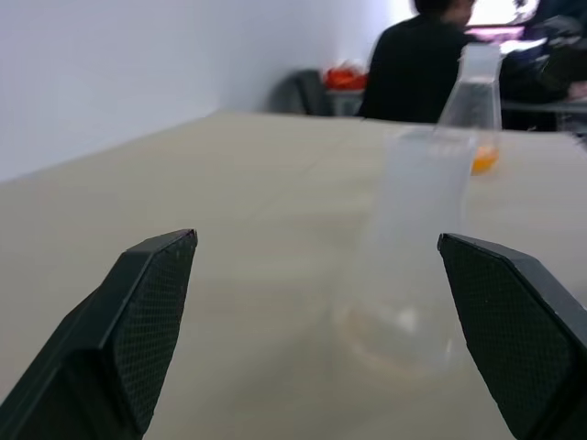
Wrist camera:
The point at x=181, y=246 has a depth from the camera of 0.091 m.
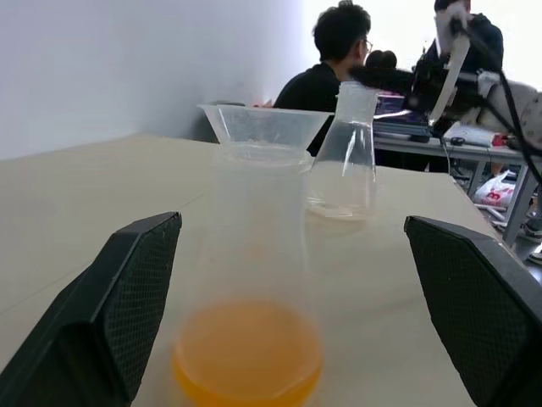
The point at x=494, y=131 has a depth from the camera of 0.337 m.
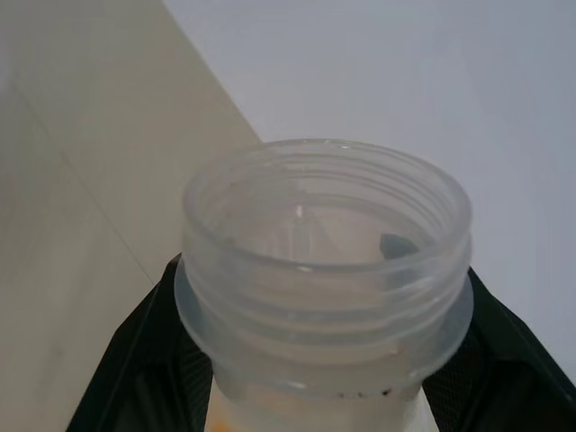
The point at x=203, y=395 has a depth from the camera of 0.072 m.
